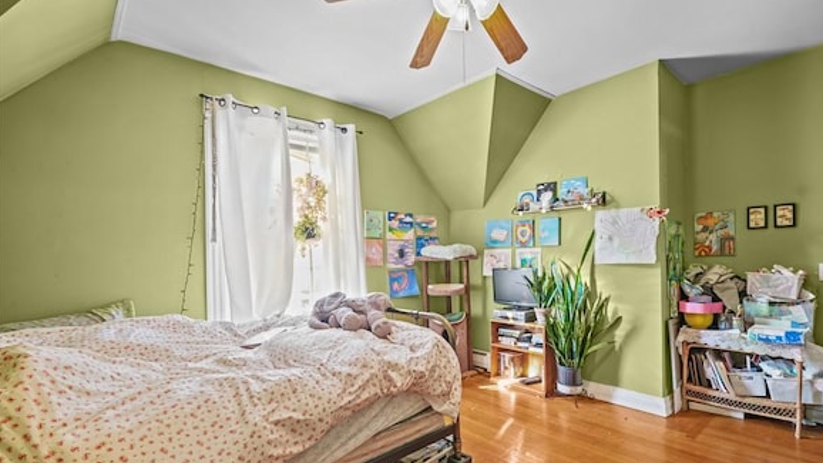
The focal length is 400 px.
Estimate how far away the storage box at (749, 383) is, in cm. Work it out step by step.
Edge pixels: (730, 383), (766, 383)
True size ~ 25.4 cm
Size in the image = 766 - 730 = 36 px
Depth = focal length * true size / size in the image = 400 * 25.4 / 36 = 282.2 cm
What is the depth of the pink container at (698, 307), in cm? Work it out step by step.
Edge pixels: (679, 306), (723, 308)
True size ~ 33.1 cm
Size in the image = sqrt((723 - 679)**2 + (308 - 306)**2) = 44 px
Depth = focal length * true size / size in the image = 400 * 33.1 / 44 = 300.9 cm
